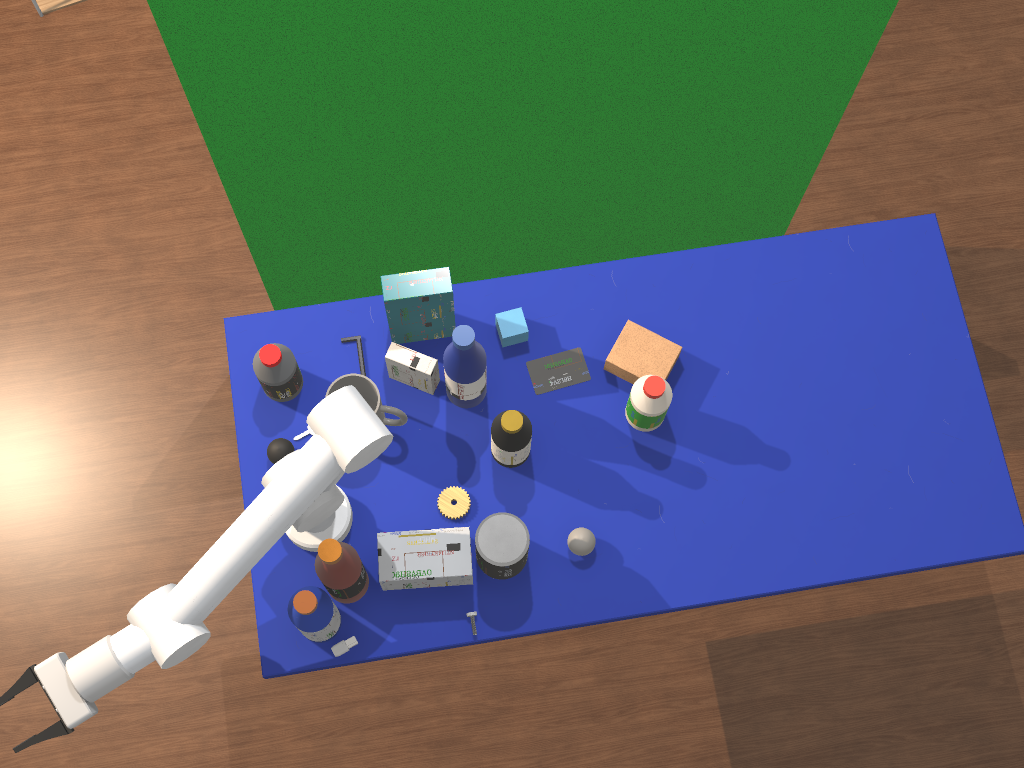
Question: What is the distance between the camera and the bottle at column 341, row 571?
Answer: 1.79 m

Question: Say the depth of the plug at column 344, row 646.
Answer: 1.92 m

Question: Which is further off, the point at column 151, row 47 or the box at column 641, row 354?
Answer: The point at column 151, row 47

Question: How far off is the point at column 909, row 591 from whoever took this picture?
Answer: 2.88 m

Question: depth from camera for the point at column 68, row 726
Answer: 1.79 m

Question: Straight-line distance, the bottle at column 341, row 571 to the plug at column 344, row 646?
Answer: 0.18 m

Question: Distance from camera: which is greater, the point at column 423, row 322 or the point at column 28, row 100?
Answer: The point at column 28, row 100

